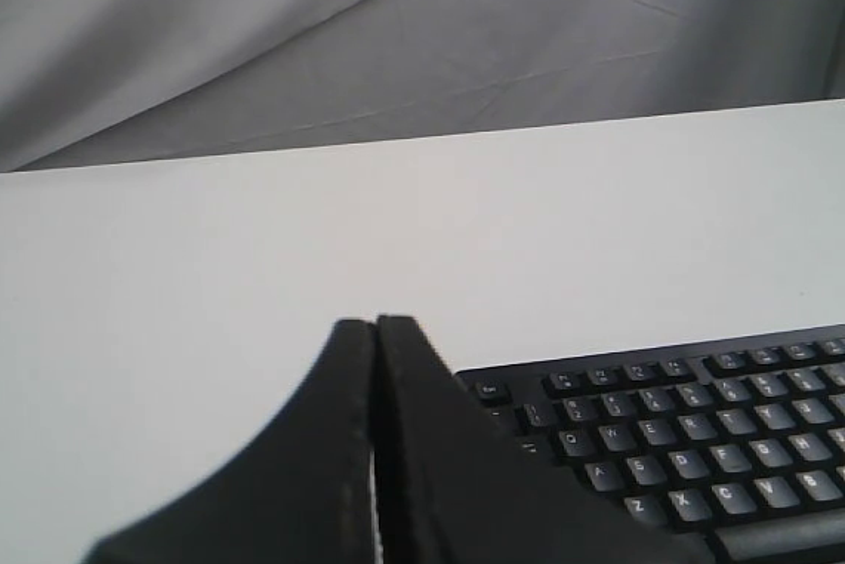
[request] Work out how far left or right the keyboard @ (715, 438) is from the claw. I need it in mm. No need to be exact. Leave out the unit. Count left as positive.
[reply] -151
[request] Would moving the gripper 200 millimeters in its pointing direction leave it still before the keyboard? Answer yes or no.
[reply] No
[request] In the tool frame, where vertically is the keyboard compared with the gripper's line of pointing, in mm? No need to be exact. Leave out the unit. Count down as positive.
[reply] 139
